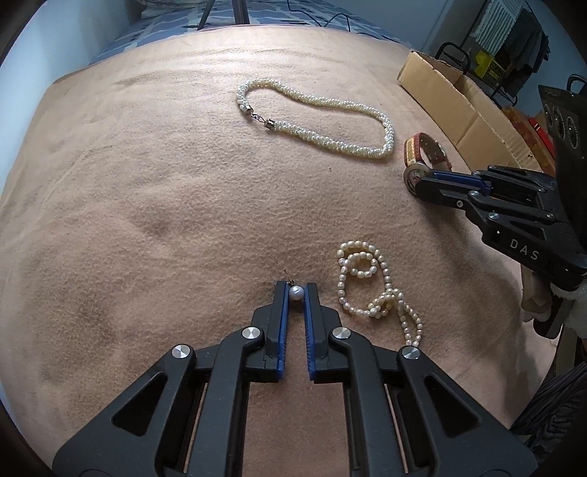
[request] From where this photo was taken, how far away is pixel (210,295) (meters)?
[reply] Estimated at 0.116 meters.
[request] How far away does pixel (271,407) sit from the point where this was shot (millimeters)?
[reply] I'd say 96 millimeters.
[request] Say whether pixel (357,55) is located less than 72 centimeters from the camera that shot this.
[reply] yep
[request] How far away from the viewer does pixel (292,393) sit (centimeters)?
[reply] Approximately 10.1 centimeters.
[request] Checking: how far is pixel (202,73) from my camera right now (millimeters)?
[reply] I'd estimate 205 millimeters.
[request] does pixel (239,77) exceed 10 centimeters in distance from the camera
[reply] yep
